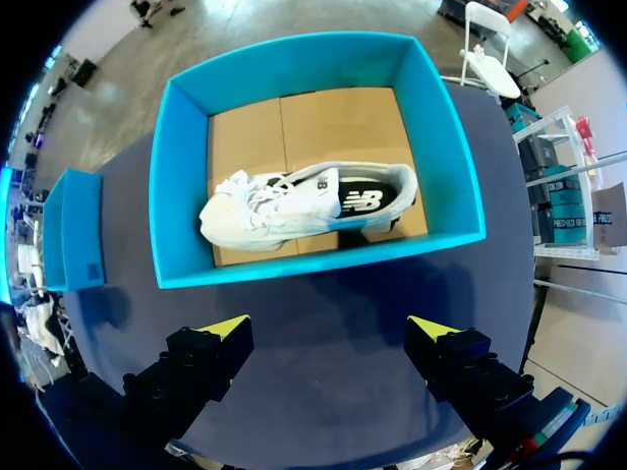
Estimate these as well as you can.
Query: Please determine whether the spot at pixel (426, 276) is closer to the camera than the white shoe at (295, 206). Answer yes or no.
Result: no
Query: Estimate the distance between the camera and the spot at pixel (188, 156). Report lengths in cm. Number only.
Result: 28.2
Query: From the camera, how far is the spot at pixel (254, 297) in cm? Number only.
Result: 33.1
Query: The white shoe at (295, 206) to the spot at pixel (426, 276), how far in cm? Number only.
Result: 24.5
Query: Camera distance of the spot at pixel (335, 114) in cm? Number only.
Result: 32.6
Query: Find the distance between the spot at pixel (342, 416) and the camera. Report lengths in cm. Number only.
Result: 31.7
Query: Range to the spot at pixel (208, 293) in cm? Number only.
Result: 33.7
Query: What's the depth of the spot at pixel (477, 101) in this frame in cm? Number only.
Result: 31.3
